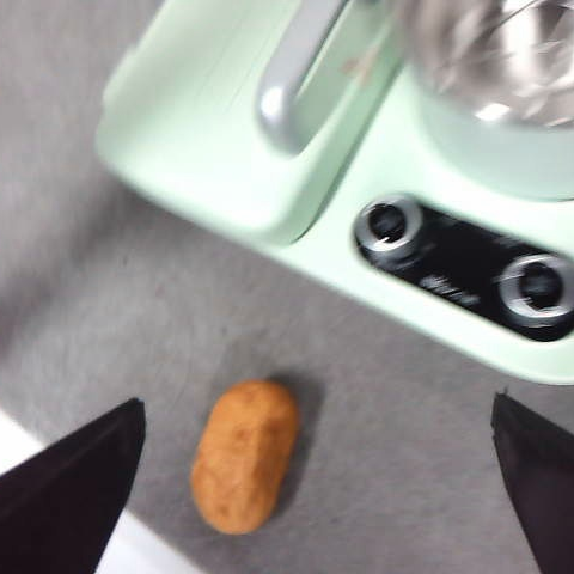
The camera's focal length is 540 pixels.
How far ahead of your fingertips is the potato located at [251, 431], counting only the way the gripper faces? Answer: Still 16.3 cm.
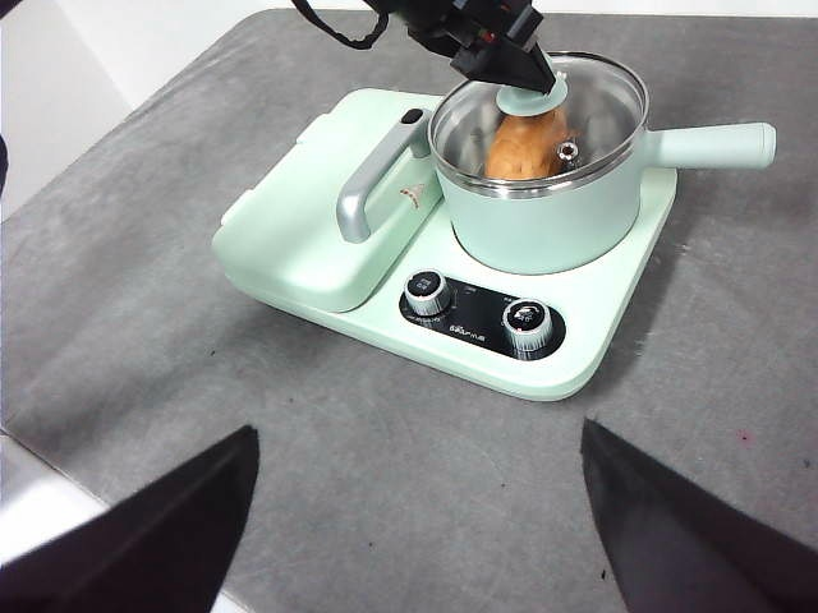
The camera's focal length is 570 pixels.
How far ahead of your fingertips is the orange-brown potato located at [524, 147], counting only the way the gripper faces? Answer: Still 32.3 cm.
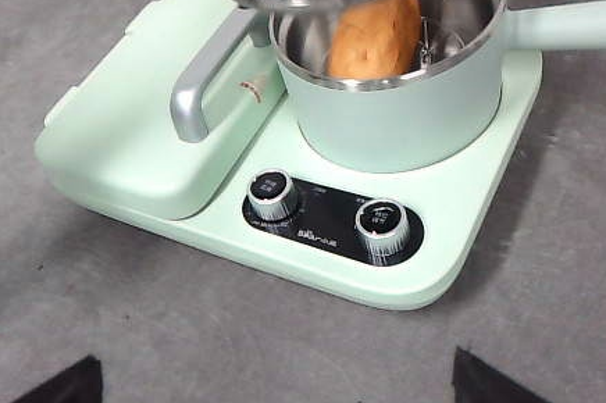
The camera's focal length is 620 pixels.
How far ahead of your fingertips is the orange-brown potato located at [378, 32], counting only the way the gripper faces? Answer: Still 32.2 cm.
